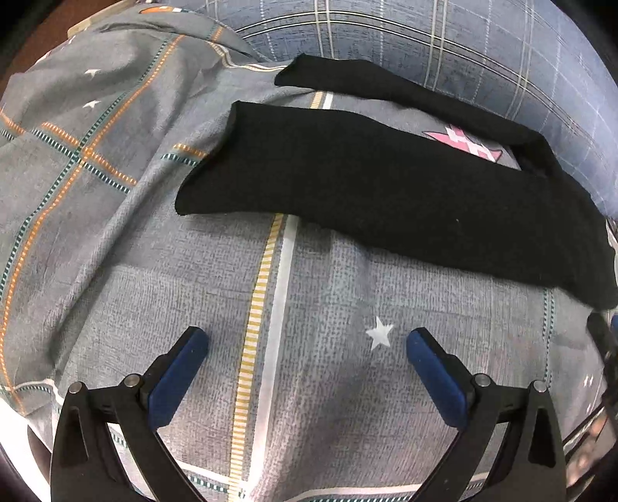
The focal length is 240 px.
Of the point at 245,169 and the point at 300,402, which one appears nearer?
the point at 300,402

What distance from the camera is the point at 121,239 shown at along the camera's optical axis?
12.0 centimetres

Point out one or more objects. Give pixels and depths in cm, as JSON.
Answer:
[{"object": "grey patterned bedsheet", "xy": [115, 231], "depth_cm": 11.5}]

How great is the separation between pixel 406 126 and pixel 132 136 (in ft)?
0.805

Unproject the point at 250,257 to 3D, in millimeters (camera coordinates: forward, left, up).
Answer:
(123, 30, 1)

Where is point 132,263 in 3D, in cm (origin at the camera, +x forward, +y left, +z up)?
(12.0, 11.0, -0.3)

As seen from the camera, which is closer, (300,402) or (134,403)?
(134,403)

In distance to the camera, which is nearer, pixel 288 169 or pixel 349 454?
pixel 349 454

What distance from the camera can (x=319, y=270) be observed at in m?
0.118

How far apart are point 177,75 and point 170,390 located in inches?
10.64

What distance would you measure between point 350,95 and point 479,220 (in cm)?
17.4

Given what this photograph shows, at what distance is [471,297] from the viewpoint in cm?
11.6

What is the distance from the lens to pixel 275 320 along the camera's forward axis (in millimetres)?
110

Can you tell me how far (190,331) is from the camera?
96 mm

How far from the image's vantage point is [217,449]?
0.281 ft

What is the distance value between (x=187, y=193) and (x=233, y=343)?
0.087m

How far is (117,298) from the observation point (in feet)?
0.363

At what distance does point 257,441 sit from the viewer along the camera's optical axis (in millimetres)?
89
